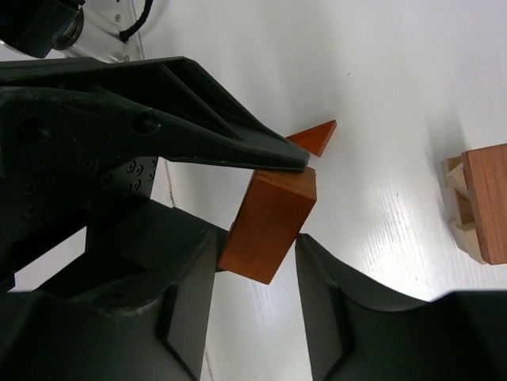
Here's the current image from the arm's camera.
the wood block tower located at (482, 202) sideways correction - right 0.173 metres
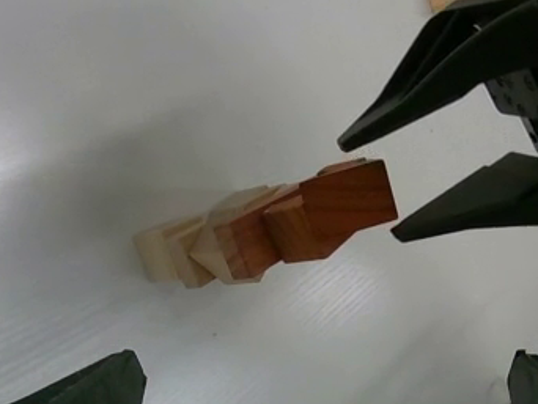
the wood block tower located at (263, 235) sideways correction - left 0.035 metres
